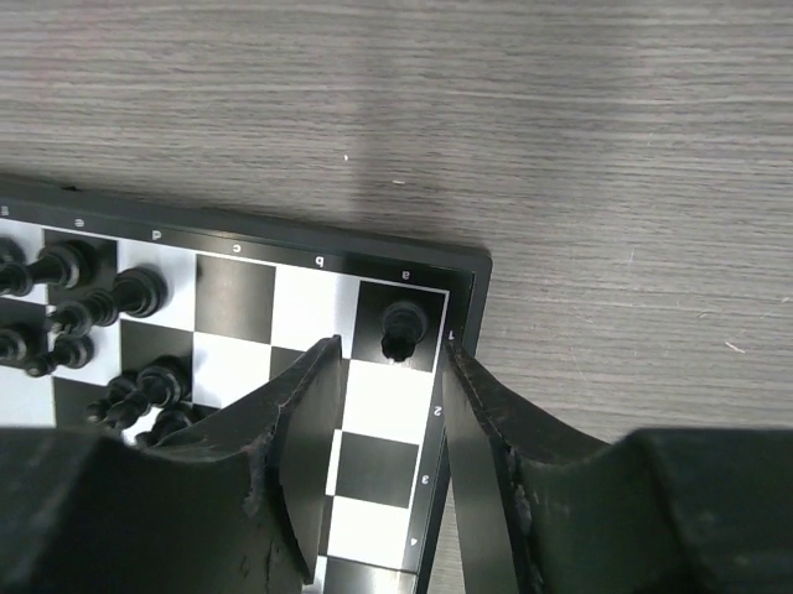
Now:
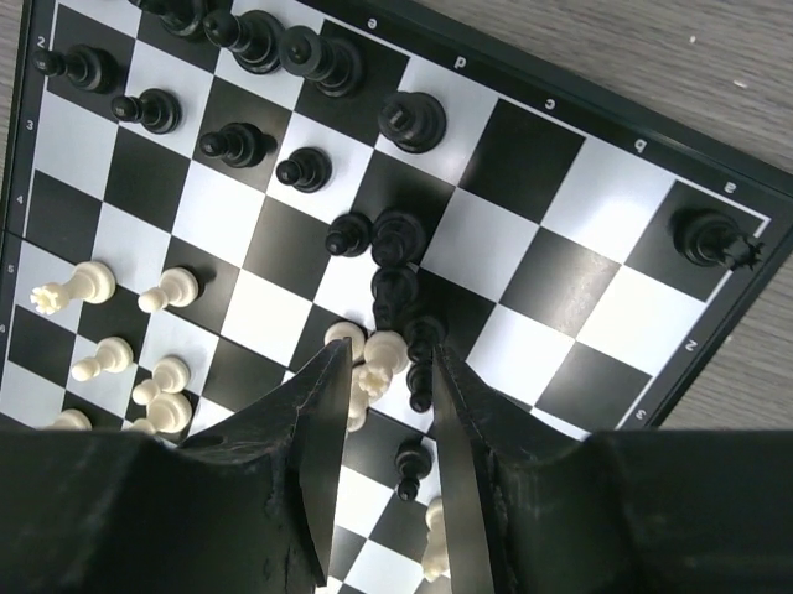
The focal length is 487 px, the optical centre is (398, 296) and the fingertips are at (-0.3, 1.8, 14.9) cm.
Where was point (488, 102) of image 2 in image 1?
[190, 259]
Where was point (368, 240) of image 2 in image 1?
[132, 397]
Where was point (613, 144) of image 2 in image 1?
[298, 265]
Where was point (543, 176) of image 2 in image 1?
[256, 305]
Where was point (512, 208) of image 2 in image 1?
[244, 337]
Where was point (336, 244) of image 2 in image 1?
[94, 414]
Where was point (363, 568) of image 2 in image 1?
out of view
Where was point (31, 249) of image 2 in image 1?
out of view
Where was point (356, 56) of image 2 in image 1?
[78, 252]
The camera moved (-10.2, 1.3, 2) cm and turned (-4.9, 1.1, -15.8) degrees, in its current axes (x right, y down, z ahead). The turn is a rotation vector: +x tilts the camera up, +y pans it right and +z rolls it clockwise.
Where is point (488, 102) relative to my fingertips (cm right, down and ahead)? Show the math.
In image 1: (190, 259)
Lens distortion: small
With the camera's turn undone = (190, 259) rotated by (4.9, -1.1, 15.8) degrees = (200, 159)
Shift in x = 200 - 488 = -288 px
Pixels from centre = 200 - 398 = -198 px
Depth = (focal length * move right - pixels from centre * move ahead) / shift = (487 * (-10.2) - (-198) * 2) / (-288) = (-4967.4 - (-396)) / (-288) = -4571.4 / (-288) = 15.9 cm
Right of the camera = (x - centre x) * depth / focal length = (488 - 398) * 15.9 / 487 = 2.9 cm
Down from the camera = (y - centre y) * depth / focal length = (102 - 296) * 15.9 / 487 = -6.3 cm
Offset = (right, down, depth) - fingertips = (2.9, -6.3, 15.9) - (-0.3, 1.8, 14.9) = (3.2, -8.1, 1.0) cm
Between the fingers? no
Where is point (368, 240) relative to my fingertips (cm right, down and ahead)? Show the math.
In image 1: (132, 397)
Lens distortion: small
With the camera's turn undone = (132, 397) rotated by (4.9, -1.1, 15.8) degrees = (110, 278)
Shift in x = 110 - 368 = -258 px
Pixels from centre = 110 - 398 = -288 px
Depth = (focal length * move right - pixels from centre * move ahead) / shift = (487 * (-10.2) - (-288) * 2) / (-258) = (-4967.4 - (-576)) / (-258) = -4391.4 / (-258) = 17.0 cm
Right of the camera = (x - centre x) * depth / focal length = (368 - 398) * 17.0 / 487 = -1.0 cm
Down from the camera = (y - centre y) * depth / focal length = (240 - 296) * 17.0 / 487 = -2.0 cm
Offset = (right, down, depth) - fingertips = (-1.0, -2.0, 17.0) - (-0.3, 1.8, 14.9) = (-0.7, -3.8, 2.1) cm
Between the fingers? no
